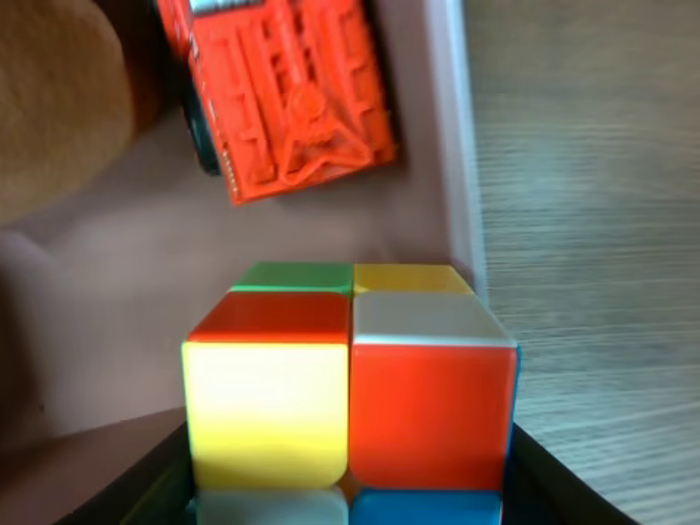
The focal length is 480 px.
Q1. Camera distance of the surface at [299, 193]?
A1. Its depth is about 19.7 cm.

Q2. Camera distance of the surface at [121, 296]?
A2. Its depth is about 18.5 cm.

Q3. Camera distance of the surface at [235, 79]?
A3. Its depth is about 11.9 cm.

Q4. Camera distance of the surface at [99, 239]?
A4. Its depth is about 18.0 cm.

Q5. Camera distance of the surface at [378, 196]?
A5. Its depth is about 20.6 cm.

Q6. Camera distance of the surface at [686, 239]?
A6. Its depth is about 25.0 cm.

